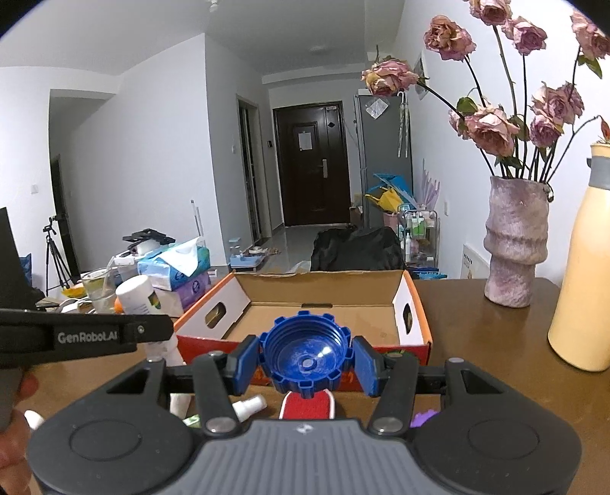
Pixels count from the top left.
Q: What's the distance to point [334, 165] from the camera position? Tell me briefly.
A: From the lens, point [334, 165] is about 4410 mm away.
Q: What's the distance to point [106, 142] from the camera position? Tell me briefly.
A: From the lens, point [106, 142] is about 2614 mm away.
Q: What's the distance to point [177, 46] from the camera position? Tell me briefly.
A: From the lens, point [177, 46] is about 2093 mm away.
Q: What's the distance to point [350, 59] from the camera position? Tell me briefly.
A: From the lens, point [350, 59] is about 3350 mm away.
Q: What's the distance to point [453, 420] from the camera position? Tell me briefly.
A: From the lens, point [453, 420] is about 53 mm away.
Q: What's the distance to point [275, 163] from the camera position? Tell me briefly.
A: From the lens, point [275, 163] is about 4496 mm away.
